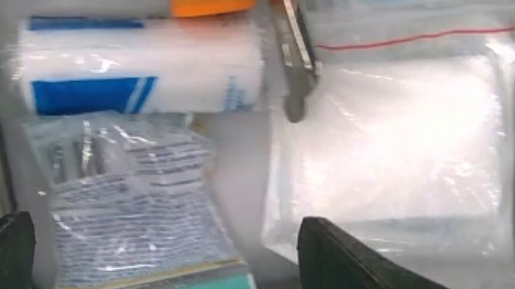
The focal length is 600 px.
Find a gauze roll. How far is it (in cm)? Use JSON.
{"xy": [67, 66], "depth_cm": 19.4}
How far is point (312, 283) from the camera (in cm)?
13.7
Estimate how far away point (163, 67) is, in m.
0.20
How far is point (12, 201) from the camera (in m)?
0.24
